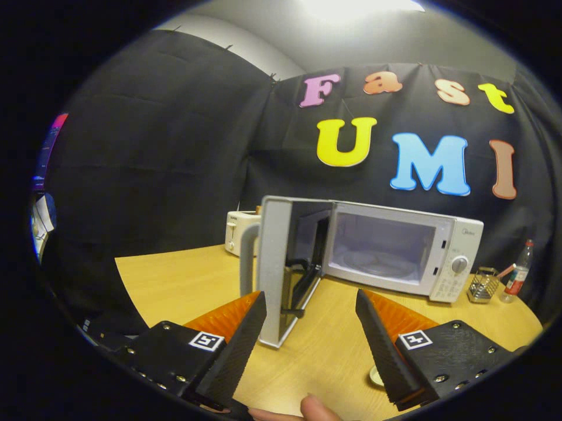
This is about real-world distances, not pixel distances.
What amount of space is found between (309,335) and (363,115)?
999mm

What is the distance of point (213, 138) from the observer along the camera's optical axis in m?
0.927

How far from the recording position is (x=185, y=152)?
32.61 inches

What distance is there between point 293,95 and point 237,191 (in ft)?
2.629

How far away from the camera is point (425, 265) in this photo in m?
0.329

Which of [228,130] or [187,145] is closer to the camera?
[187,145]

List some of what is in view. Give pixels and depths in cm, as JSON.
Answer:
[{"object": "wooden table", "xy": [167, 280], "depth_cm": 38.7}]

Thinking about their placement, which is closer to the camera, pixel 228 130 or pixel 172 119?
pixel 172 119

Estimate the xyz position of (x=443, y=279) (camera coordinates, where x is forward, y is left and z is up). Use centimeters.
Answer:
(27.8, -34.6, -17.4)

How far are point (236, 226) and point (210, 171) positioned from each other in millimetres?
508

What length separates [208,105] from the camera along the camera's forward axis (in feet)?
2.730

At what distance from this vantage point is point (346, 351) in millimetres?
197

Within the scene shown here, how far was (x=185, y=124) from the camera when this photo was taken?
77.7 cm

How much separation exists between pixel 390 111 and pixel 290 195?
0.699 meters

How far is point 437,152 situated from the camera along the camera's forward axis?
1.783ft

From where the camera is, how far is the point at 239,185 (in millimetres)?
1118

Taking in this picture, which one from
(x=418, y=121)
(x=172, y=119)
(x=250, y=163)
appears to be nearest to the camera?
(x=418, y=121)

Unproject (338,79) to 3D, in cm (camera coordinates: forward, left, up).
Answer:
(87.3, -30.2, 93.2)
